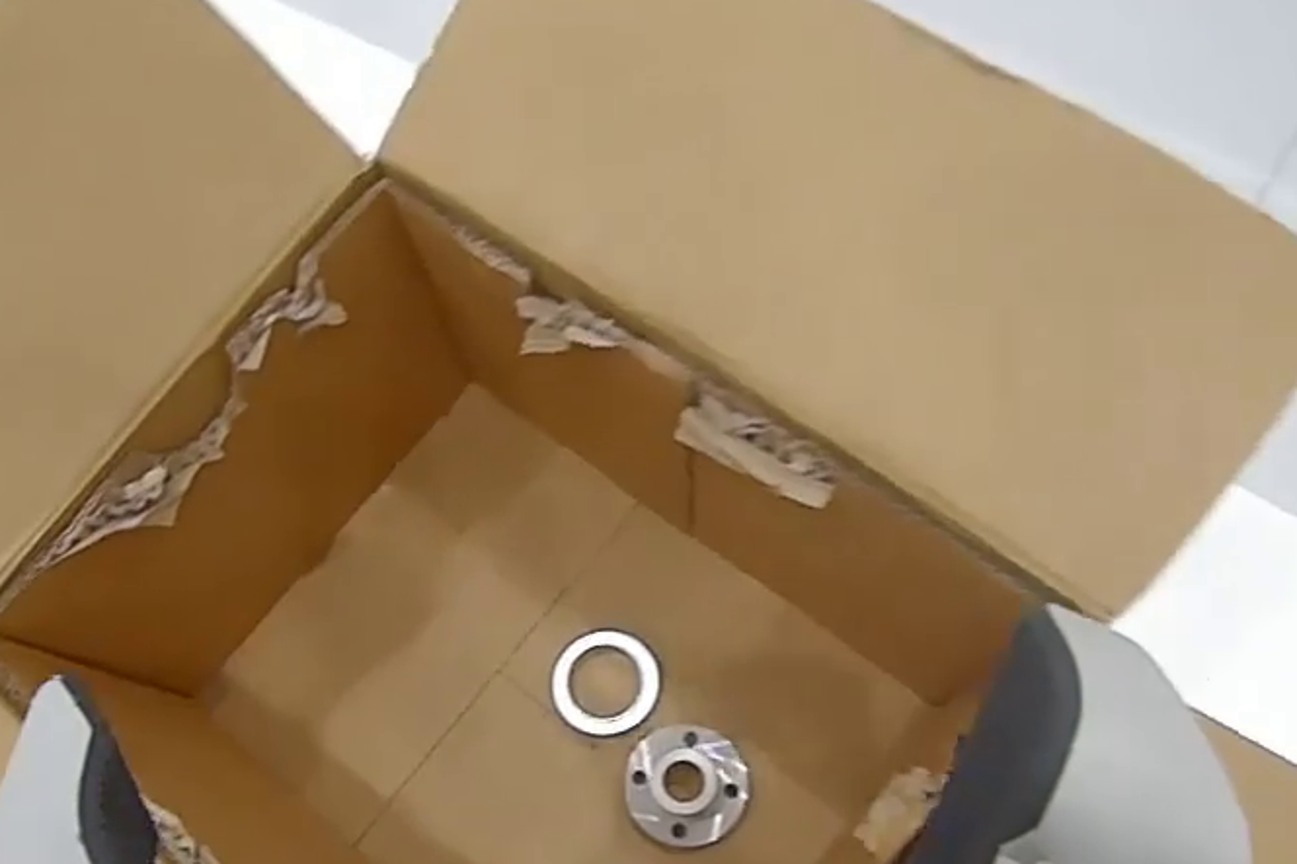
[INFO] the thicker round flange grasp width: 0.056 m
